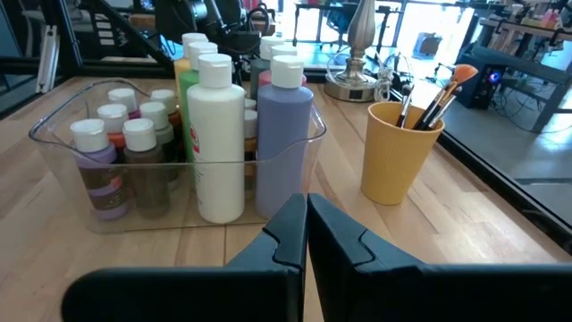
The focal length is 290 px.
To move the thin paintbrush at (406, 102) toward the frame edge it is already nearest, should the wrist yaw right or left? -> left
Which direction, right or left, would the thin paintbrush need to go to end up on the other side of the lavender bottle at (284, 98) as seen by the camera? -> left
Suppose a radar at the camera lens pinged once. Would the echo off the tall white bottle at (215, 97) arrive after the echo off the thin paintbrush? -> no
